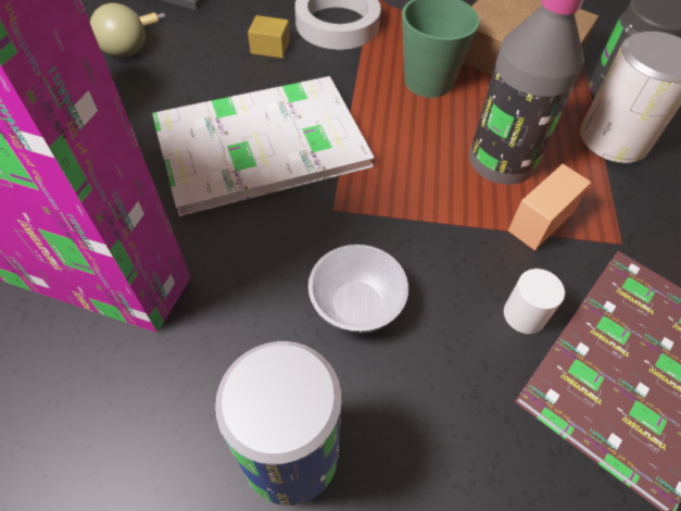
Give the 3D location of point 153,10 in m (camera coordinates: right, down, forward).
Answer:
(-0.236, -0.310, 0.688)

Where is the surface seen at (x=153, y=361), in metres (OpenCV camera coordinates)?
(-0.144, 0.082, 0.424)

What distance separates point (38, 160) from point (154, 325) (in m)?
0.181

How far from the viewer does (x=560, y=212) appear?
46.1 cm

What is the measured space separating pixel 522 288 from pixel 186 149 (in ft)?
1.119

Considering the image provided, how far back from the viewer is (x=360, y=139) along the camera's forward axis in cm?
54.6

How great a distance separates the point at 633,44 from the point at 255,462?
0.484m

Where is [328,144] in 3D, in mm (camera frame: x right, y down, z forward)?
(-12, -112, 541)

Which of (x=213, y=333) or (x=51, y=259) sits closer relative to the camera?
(x=51, y=259)

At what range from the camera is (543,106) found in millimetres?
451

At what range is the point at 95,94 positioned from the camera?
288mm

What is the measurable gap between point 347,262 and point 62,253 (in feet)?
0.695

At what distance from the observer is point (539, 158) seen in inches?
20.33

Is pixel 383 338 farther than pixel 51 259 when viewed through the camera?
Yes

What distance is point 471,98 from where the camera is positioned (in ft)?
1.988

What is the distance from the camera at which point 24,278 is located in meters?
0.438

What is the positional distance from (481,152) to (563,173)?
0.262 feet

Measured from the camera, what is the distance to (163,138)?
1.773 feet

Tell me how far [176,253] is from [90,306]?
0.269ft

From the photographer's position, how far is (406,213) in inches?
20.08
